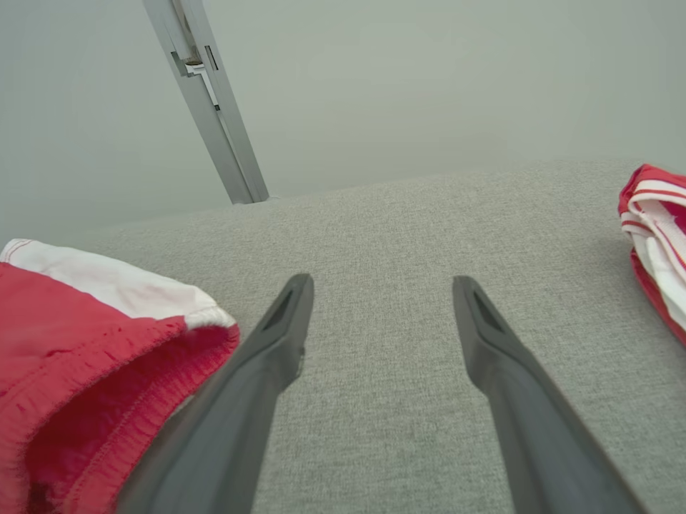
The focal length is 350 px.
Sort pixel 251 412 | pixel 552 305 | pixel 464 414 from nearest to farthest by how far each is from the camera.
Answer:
pixel 251 412
pixel 464 414
pixel 552 305

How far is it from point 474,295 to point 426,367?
9.2cm

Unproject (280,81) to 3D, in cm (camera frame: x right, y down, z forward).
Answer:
(-9.9, -28.2, 56.9)

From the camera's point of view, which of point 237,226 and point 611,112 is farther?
point 611,112

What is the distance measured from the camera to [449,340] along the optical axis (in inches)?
7.13

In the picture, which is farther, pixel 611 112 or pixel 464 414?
pixel 611 112

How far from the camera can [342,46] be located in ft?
1.763

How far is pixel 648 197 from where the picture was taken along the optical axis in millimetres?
169

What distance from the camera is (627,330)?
0.166 m

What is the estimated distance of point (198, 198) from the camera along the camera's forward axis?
0.697 meters

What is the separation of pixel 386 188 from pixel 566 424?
0.318 meters

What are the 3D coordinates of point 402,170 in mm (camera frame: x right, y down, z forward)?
(112, -161, 649)

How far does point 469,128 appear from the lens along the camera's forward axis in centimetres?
60.2

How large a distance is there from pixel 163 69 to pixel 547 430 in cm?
68.0

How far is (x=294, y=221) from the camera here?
12.66 inches

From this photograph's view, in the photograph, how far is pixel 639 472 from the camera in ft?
0.394

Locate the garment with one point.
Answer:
(56, 328)

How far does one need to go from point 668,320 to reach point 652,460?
7.5 cm
